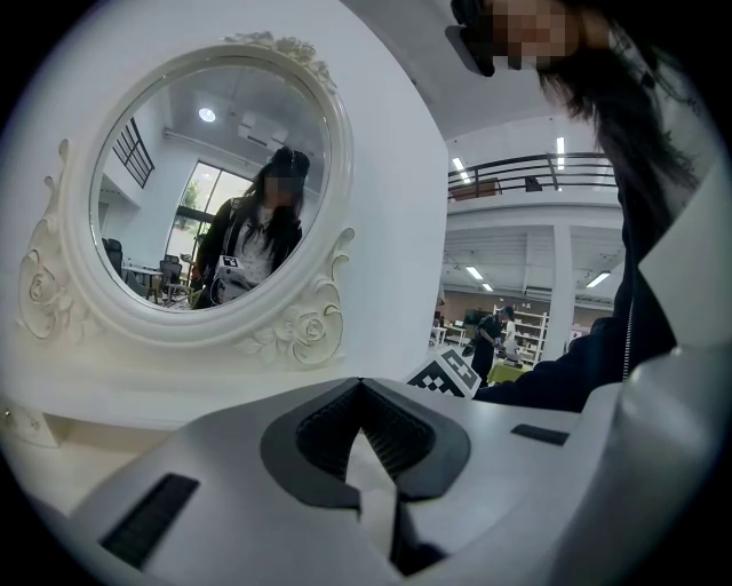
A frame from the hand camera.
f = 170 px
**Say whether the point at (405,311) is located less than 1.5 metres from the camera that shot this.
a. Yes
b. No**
a

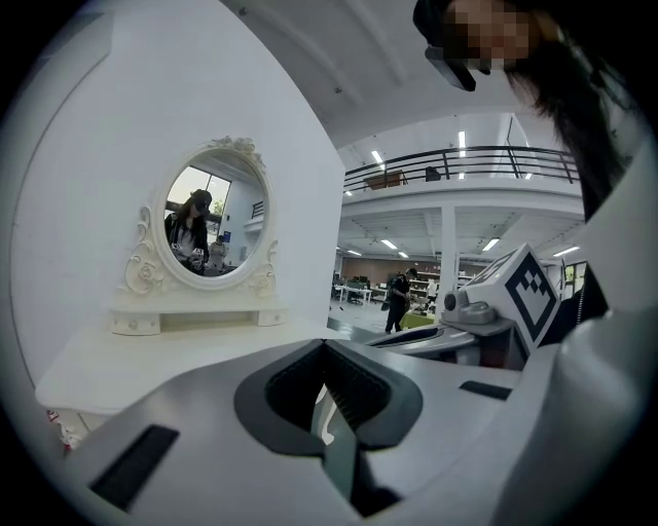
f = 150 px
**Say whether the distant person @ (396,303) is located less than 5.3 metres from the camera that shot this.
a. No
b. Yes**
b

